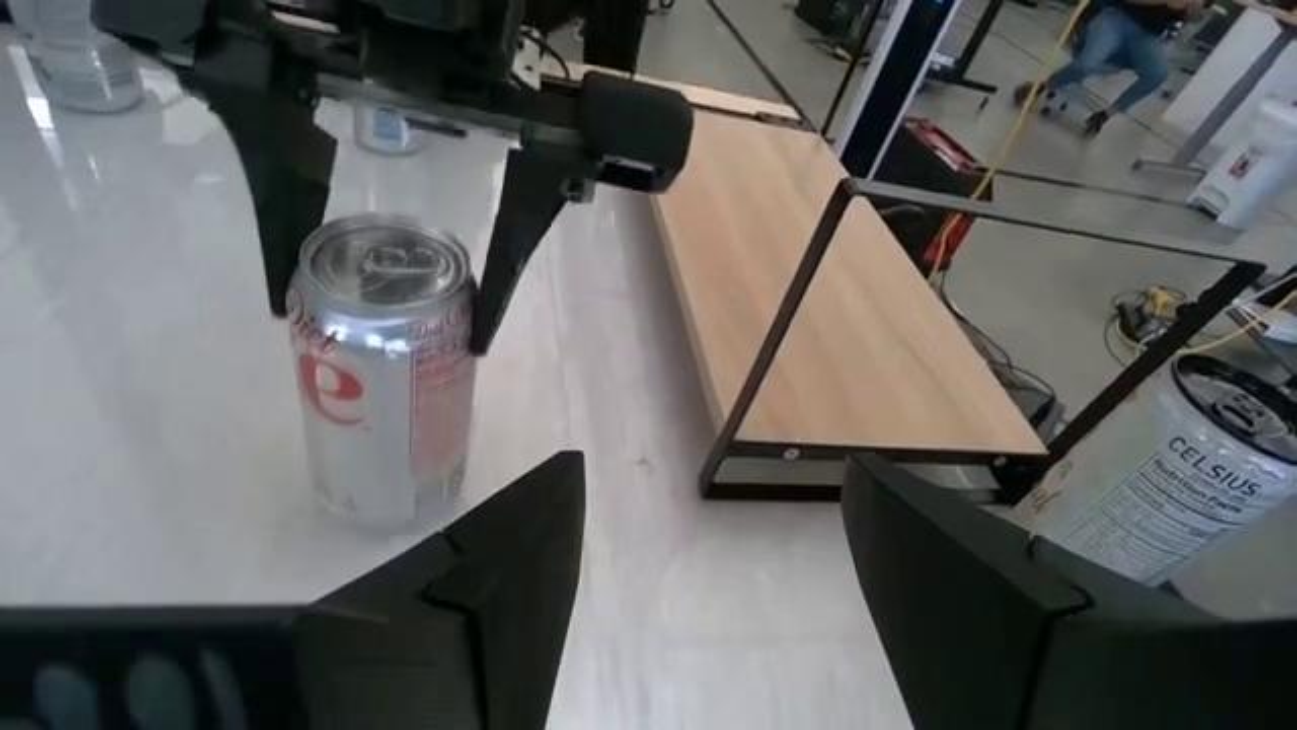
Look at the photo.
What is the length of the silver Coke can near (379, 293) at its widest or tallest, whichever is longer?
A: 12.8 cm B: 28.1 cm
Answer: A
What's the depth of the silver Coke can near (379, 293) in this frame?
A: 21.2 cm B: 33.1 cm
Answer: A
